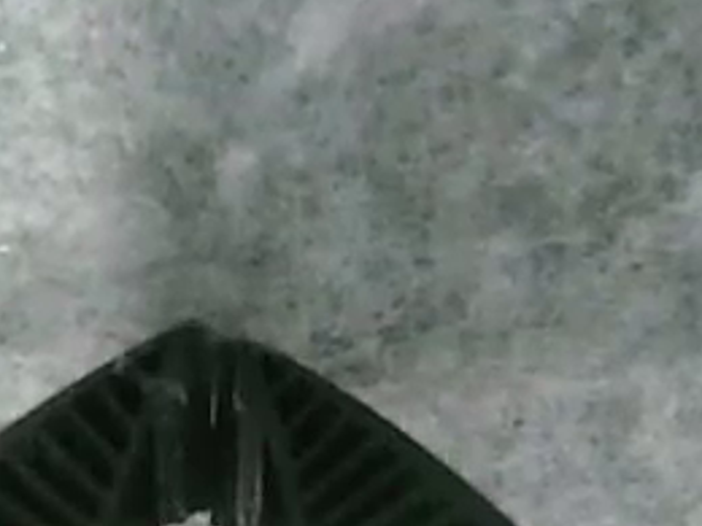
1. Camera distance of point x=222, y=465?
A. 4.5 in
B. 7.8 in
A
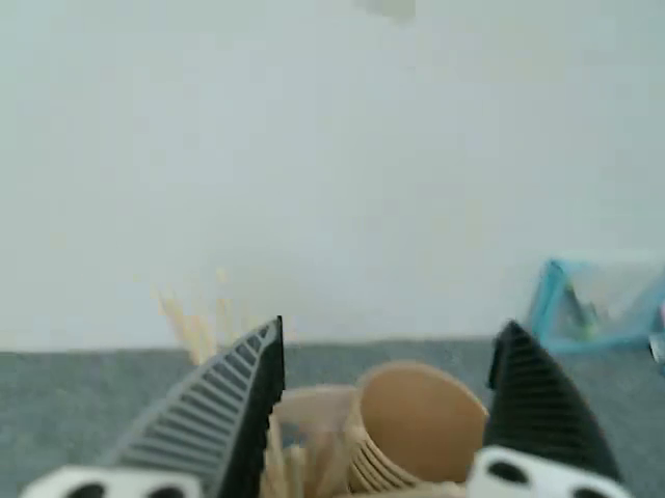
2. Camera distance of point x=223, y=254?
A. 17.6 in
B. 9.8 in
A
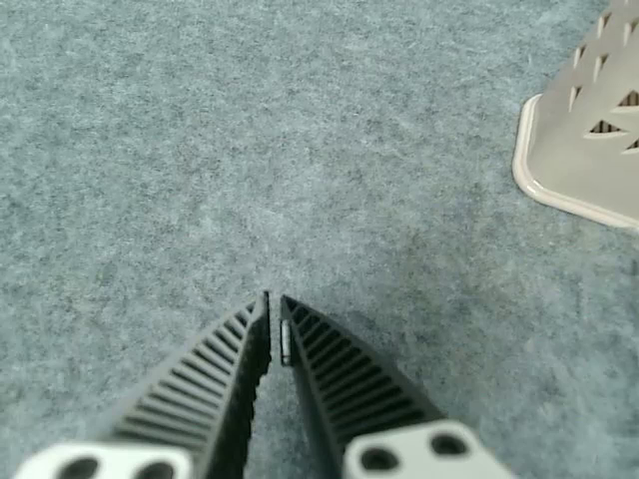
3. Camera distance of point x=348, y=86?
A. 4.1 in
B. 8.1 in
B
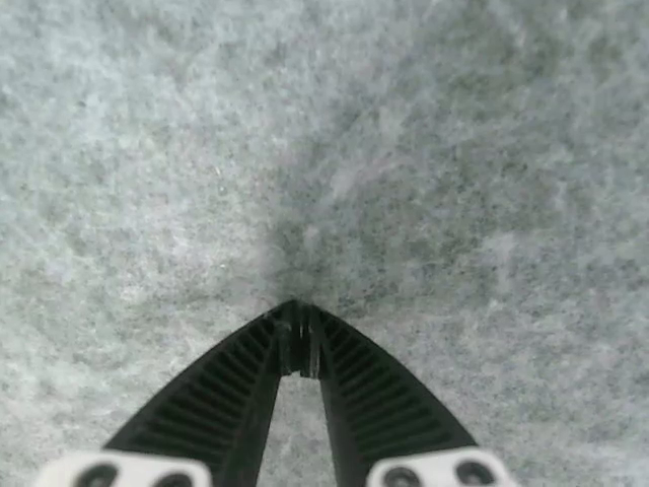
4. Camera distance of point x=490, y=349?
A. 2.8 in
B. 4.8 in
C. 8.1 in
B
